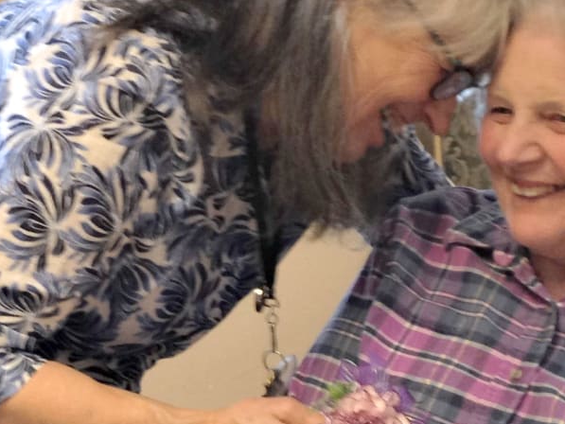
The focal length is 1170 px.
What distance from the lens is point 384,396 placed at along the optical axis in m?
1.21

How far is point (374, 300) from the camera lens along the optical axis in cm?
165

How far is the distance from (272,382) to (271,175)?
0.32 meters

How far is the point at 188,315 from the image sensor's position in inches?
57.4

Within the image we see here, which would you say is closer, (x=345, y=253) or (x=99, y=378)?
(x=99, y=378)

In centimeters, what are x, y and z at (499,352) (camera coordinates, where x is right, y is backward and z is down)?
(28, -153, 18)

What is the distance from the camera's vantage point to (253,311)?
3.19m

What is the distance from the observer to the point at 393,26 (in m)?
1.33

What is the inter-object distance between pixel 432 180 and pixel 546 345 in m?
0.39

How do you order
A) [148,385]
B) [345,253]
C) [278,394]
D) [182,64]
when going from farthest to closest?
[345,253], [148,385], [278,394], [182,64]

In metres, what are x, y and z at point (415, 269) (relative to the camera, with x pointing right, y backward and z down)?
(0.19, -1.65, 0.08)

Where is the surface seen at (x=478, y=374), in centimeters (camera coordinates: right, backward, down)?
(26, -152, 21)

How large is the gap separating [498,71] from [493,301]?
1.05 feet

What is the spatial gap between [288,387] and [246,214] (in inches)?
12.1

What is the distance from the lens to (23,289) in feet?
3.92

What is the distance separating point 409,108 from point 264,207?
215mm

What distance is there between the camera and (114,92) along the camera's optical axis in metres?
1.23

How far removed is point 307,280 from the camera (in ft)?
11.3

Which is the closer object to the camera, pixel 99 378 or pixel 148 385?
pixel 99 378

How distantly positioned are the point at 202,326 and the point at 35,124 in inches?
15.9

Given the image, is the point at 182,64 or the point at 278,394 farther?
the point at 278,394

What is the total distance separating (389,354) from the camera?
1.59 metres

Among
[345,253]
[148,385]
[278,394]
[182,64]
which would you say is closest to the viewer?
[182,64]
